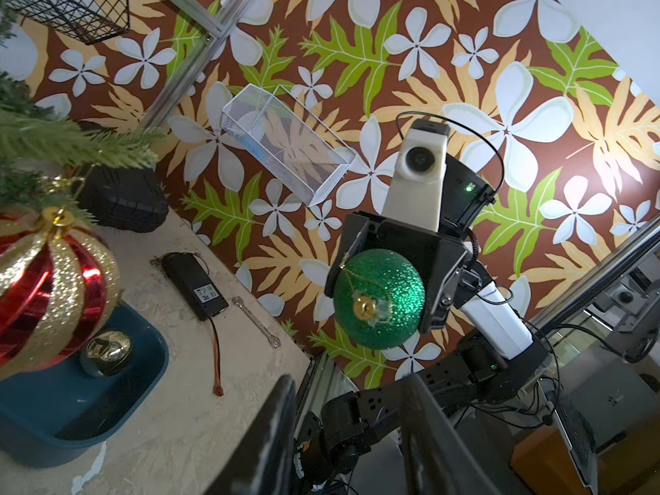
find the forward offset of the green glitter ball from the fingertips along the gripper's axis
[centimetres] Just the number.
7.0

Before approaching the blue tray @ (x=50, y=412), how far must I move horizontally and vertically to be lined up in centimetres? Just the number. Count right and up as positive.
[-33.4, -24.6]

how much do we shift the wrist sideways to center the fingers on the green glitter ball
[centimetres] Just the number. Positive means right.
1.7

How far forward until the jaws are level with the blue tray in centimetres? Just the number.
15.0

